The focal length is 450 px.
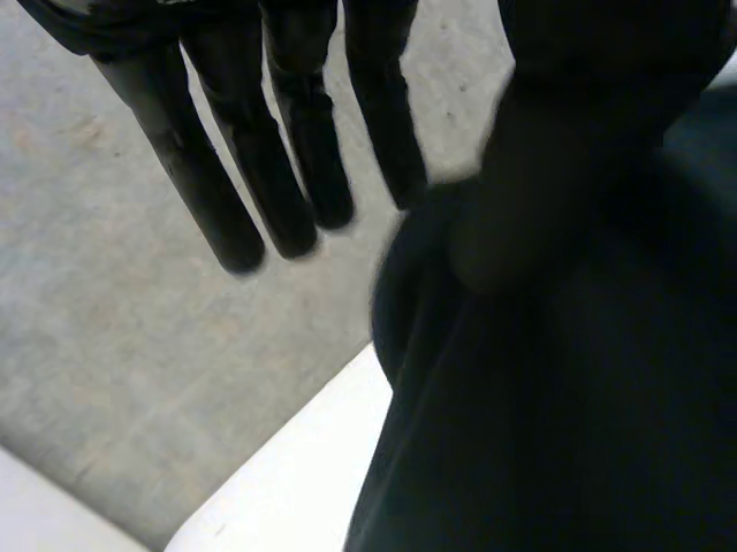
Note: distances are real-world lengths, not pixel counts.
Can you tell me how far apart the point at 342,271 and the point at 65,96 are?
1.198 feet

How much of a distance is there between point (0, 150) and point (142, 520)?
1.532 feet

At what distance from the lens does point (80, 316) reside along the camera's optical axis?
0.519 meters

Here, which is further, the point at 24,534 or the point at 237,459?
the point at 237,459

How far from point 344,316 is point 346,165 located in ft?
0.645

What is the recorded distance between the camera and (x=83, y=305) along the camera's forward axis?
51.8 centimetres

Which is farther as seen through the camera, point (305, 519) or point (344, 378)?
point (344, 378)

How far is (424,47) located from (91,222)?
0.455m

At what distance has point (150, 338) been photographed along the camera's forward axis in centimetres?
54.2

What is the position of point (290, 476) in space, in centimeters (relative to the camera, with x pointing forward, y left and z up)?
(48.5, 8.5, -21.3)

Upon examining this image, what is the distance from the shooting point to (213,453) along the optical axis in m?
0.581

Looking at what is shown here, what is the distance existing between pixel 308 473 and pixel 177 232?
0.311m

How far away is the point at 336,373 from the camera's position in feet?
1.992

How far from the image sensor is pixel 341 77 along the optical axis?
55.5 centimetres

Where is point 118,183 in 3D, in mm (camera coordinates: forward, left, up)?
(509, 285, 110)

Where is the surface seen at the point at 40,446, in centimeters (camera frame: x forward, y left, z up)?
(53.0, 38.9, -19.8)

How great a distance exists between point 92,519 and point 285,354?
29.1 centimetres

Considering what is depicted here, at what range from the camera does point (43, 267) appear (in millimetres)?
502

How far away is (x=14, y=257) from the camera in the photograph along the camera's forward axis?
19.44 inches

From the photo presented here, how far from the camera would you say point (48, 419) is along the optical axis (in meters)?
0.527
